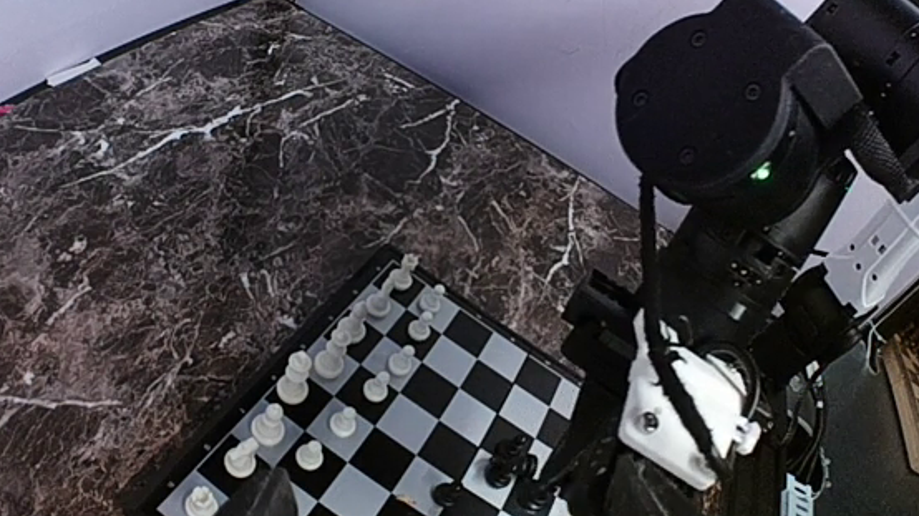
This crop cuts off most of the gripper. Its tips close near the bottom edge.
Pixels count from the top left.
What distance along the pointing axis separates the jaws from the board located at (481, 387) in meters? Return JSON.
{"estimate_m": 0.234}
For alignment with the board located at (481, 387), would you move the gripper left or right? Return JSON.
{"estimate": "right"}
